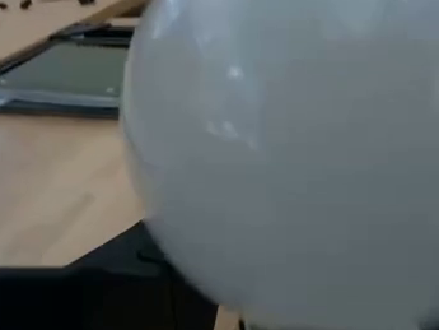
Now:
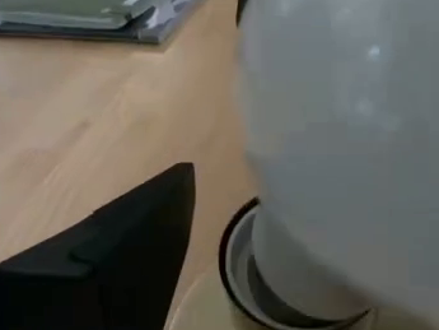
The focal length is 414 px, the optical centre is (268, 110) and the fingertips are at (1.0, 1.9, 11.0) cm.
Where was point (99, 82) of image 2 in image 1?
[99, 157]
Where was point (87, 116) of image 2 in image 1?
[89, 190]
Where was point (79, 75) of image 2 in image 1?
[80, 151]
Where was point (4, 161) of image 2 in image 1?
[7, 234]
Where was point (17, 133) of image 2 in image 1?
[20, 207]
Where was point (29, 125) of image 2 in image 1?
[33, 199]
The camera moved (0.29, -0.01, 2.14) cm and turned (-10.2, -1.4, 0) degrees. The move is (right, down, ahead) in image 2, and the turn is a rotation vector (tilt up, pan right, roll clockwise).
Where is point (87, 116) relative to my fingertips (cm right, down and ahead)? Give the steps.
In image 1: (89, 190)
Lens distortion: small
With the camera's turn undone = (89, 190) rotated by (10.2, 1.4, 0) degrees = (104, 115)
Disparity in x = 104 - 87 = 17 px
Pixels from centre = 104 - 268 = -164 px
Depth = (focal length · move right - pixels from centre · move ahead) / disparity = (414 · 0.29 - (-164) · 2.14) / 17 = (120.06 - (-350.96)) / 17 = 471.02 / 17 = 27.7 cm
Right of the camera ≈ -12.3 cm
Down from the camera ≈ 0.4 cm
From the fingertips = (right, down, depth) - fingertips = (-12.3, 0.4, 27.7) - (1.0, 1.9, 11.0) = (-13.3, -1.5, 16.7) cm
Between the fingers? no
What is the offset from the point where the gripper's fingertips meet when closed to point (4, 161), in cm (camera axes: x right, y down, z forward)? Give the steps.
In image 1: (7, 234)
Lens distortion: small
With the camera's turn undone = (7, 234) rotated by (10.2, 1.4, 0) degrees = (30, 156)
Disparity in x = 30 - 4 = 26 px
Pixels from centre = 30 - 268 = -238 px
Depth = (focal length · move right - pixels from centre · move ahead) / disparity = (414 · 0.29 - (-238) · 2.14) / 26 = (120.06 - (-509.32)) / 26 = 629.38 / 26 = 24.2 cm
Right of the camera ≈ -15.7 cm
Down from the camera ≈ 3.0 cm
From the fingertips = (right, down, depth) - fingertips = (-15.7, 3.0, 24.2) - (1.0, 1.9, 11.0) = (-16.7, 1.1, 13.2) cm
Between the fingers? no
